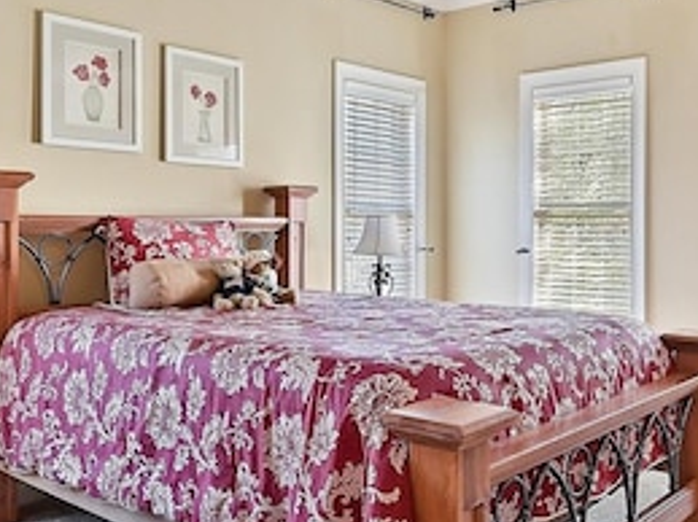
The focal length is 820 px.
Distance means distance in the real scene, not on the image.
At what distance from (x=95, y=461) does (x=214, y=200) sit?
1879 millimetres

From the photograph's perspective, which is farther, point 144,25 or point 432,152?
point 432,152

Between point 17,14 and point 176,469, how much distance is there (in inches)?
88.1

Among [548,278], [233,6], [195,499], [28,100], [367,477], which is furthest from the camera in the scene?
[548,278]

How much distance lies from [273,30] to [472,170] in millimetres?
1738

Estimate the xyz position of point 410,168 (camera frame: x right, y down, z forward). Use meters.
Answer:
(0.44, -0.64, 5.57)

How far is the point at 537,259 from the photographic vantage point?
5.31 m

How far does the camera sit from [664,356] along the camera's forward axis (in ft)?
9.39

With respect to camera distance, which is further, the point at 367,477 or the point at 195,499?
the point at 195,499

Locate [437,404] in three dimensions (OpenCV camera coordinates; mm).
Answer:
(207, 322, 1843)

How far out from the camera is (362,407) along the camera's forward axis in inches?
76.4

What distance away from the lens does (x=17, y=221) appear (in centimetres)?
349

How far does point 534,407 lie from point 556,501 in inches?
11.1

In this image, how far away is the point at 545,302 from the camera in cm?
529

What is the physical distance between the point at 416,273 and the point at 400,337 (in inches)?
120

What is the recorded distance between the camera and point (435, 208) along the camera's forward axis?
5724 millimetres

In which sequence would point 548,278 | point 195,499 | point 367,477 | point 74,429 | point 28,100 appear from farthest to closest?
point 548,278
point 28,100
point 74,429
point 195,499
point 367,477

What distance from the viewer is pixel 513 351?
2.29 metres

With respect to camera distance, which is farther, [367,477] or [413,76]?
[413,76]

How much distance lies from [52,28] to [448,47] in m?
2.87

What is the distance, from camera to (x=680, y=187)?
4.59m

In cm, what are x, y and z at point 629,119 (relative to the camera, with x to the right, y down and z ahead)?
(171, -86, 480)

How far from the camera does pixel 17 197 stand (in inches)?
137
